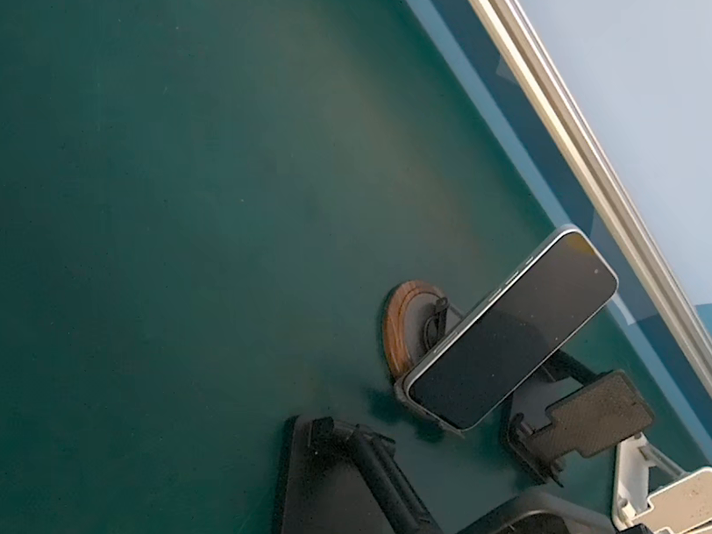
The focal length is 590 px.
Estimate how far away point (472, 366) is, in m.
0.372
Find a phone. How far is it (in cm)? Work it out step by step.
Pixel: (464, 377)
Opposite edges: (424, 415), (598, 251)
Size in the image = √((598 − 424)² + (415 − 251)²) = 239 px
True size ≈ 14.6 cm
Distance = focal length × true size / size in the image = 590 × 14.6 / 239 = 36.0 cm
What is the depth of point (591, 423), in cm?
44.5
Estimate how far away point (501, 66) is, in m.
0.547
